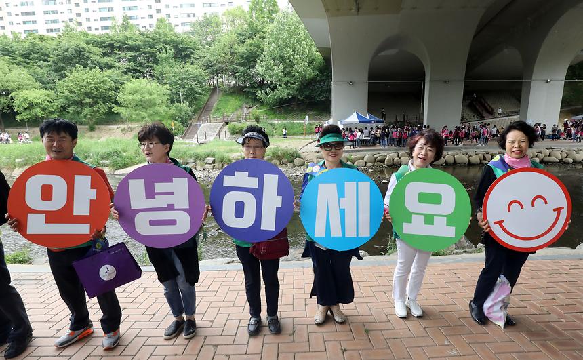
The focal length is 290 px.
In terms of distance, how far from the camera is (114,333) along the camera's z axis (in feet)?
8.03

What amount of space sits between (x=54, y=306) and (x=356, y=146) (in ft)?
50.3

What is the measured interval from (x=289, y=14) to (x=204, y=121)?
15602 mm

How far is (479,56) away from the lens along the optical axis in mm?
27969

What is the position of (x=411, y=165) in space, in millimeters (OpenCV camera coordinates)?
(1030, -123, 2516)

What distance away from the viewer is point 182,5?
6831cm

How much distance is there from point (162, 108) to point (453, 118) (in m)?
24.2

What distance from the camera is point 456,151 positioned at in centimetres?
1484

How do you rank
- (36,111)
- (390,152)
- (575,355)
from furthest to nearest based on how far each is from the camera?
1. (36,111)
2. (390,152)
3. (575,355)

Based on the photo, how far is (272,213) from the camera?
7.50ft

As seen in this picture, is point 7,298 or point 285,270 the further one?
point 285,270

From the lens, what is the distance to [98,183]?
227 cm

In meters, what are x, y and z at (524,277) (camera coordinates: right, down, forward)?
(2.68, 1.12, 3.37)

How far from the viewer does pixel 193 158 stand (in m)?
15.6

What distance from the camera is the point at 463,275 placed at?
11.2 feet

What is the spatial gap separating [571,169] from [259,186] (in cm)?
1647

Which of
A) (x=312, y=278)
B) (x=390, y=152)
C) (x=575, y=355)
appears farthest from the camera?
(x=390, y=152)

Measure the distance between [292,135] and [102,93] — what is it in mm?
20177

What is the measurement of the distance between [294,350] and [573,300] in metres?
2.88

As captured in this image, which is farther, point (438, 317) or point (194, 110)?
point (194, 110)

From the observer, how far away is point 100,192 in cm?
228

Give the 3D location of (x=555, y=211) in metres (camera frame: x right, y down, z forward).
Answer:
(2.09, 0.25, 2.31)
